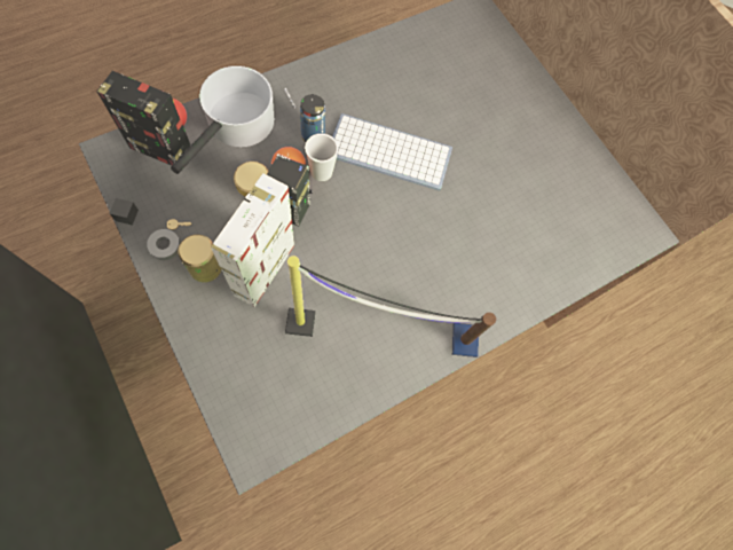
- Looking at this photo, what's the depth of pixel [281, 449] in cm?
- 113 cm
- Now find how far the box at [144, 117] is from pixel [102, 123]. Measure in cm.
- 138 cm
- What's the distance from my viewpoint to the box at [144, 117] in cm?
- 115 cm
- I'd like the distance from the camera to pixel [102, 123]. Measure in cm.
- 233 cm
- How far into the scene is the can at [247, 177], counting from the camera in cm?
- 130 cm
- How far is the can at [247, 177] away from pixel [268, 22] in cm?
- 162 cm
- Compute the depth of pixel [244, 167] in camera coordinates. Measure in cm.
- 131 cm
